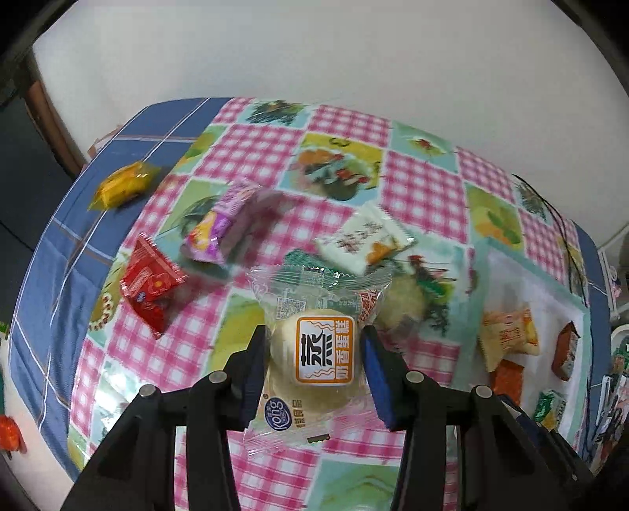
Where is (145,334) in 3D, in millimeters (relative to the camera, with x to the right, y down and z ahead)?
(-172, 66, 198)

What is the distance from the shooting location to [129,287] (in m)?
0.17

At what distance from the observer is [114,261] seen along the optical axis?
0.744ft

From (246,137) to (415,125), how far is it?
0.28 meters

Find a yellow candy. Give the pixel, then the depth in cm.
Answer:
(125,184), 23.3 cm

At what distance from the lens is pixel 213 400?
6.2 cm

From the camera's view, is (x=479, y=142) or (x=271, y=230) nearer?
(x=271, y=230)

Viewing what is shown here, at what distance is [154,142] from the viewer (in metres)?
0.32

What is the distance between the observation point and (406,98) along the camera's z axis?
0.30m

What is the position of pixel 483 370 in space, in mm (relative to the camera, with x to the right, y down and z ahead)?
(181, 107, 194)

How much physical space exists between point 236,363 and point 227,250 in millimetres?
151

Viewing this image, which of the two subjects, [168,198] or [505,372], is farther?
[168,198]

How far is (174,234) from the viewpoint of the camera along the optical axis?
0.804ft

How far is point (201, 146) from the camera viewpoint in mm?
307

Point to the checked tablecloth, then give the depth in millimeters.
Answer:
(165,353), 192 millimeters

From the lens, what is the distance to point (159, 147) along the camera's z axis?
1.028ft

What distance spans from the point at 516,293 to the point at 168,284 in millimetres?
392

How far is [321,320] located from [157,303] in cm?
17.0

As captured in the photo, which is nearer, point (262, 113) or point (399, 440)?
point (399, 440)

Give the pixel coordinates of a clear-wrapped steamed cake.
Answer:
(326, 353)
